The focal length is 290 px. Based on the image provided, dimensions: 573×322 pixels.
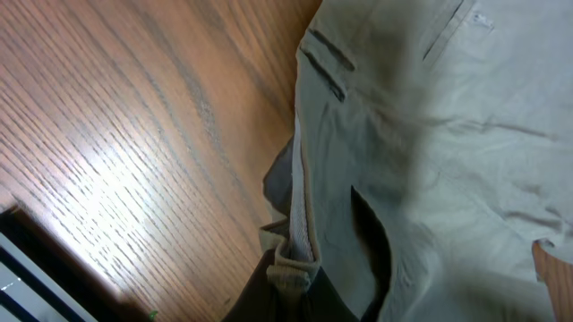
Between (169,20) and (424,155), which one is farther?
(424,155)

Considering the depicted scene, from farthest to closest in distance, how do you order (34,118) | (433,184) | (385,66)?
(433,184) → (385,66) → (34,118)

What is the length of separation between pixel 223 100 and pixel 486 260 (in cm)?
35.0

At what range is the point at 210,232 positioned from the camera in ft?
0.800

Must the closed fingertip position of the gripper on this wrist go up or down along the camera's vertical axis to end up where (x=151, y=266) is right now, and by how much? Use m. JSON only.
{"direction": "down", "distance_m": 0.052}

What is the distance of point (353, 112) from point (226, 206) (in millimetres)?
138

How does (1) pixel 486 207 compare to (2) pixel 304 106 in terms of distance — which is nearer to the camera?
(2) pixel 304 106

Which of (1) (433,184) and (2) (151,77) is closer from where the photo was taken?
(2) (151,77)

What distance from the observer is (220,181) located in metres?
0.238

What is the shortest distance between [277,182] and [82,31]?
17.5cm

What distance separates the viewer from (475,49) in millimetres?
275

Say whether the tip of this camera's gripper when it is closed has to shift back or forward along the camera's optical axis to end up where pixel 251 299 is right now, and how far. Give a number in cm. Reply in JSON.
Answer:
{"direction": "back", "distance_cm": 3.4}

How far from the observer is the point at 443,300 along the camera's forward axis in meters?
0.328

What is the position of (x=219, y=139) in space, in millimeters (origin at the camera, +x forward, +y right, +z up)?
(232, -55, 17)

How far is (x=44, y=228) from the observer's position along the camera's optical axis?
0.210 m

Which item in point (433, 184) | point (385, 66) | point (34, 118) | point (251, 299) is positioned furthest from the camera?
point (433, 184)

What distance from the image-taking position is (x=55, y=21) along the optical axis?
18.9 centimetres

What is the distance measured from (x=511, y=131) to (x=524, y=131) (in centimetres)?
1.6

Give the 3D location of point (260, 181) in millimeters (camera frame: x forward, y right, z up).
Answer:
(247, -23, -17)

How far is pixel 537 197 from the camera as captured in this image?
33.1cm

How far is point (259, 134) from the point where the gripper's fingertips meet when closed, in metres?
0.156

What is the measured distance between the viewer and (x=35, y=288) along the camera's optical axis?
19.8 centimetres

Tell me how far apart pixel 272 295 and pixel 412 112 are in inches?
9.97

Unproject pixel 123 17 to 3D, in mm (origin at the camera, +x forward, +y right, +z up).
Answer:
(199, -114, 100)

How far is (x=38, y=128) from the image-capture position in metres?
0.197

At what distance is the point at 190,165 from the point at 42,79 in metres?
0.112

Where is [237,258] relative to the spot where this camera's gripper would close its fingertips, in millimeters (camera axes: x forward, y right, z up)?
(160, -43, -52)
